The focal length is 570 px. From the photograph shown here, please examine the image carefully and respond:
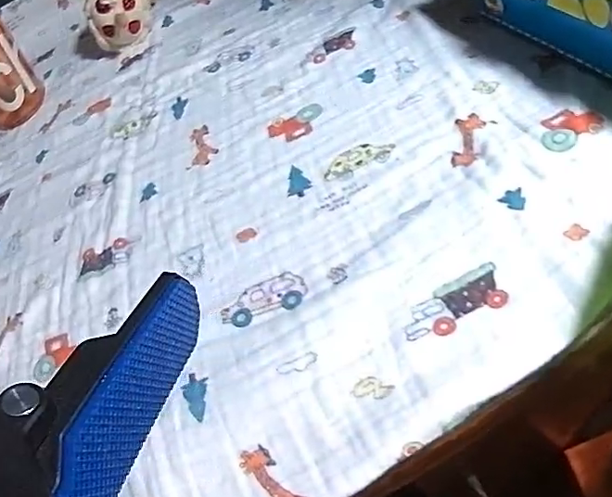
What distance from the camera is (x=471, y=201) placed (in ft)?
1.07

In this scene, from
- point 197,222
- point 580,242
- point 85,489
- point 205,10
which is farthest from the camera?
point 205,10

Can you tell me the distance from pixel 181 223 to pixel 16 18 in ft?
1.77

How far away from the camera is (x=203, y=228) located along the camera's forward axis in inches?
15.62

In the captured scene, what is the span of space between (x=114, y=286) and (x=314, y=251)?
0.490 ft

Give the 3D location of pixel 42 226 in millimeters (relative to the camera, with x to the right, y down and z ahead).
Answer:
(-231, -8, 463)

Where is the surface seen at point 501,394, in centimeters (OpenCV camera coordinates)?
(8.8, 7.2, 25.4)

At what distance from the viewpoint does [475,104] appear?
1.239 ft

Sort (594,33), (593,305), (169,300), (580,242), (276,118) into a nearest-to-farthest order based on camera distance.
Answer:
(169,300), (593,305), (580,242), (594,33), (276,118)

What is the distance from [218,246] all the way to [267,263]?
43 millimetres

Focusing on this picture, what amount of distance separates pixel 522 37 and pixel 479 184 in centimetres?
15.5

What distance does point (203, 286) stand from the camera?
0.36 m

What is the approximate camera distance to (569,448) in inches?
18.34

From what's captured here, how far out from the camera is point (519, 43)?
0.40 m

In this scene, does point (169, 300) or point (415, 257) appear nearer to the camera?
point (169, 300)

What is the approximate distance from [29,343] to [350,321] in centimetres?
24.4

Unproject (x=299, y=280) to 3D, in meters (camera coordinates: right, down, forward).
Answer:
(-0.004, 0.019, 0.341)

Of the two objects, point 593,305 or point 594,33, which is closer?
point 593,305

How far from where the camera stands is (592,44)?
0.33 meters

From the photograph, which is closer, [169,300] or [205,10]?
[169,300]

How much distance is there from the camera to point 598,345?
0.879 feet

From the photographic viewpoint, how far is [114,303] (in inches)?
14.99

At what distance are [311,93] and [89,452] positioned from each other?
1.309 ft
